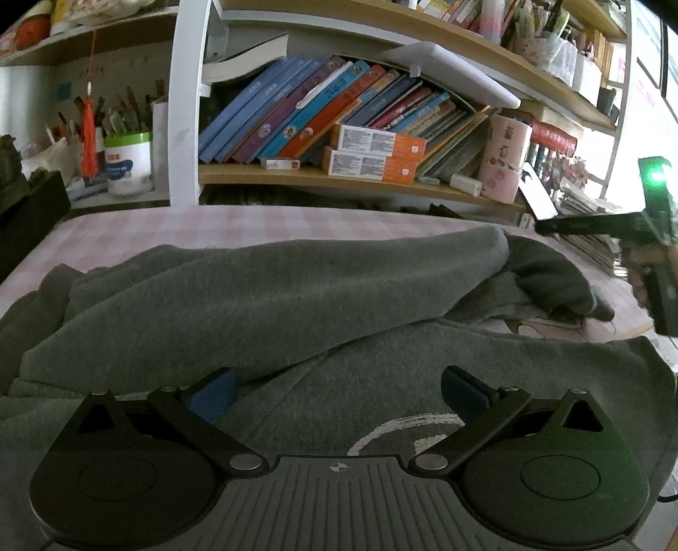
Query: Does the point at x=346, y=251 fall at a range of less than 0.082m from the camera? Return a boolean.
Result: false
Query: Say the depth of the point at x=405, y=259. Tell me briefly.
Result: The camera is separated from the point at x=405, y=259 by 0.21m.
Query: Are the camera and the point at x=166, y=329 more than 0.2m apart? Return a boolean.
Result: false
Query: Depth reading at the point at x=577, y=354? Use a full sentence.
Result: Along the camera's viewing axis, the point at x=577, y=354 is 0.21m out.
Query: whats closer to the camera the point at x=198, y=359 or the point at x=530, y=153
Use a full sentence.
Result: Comparing how far the point at x=198, y=359 and the point at x=530, y=153 are from the camera, the nearer is the point at x=198, y=359.
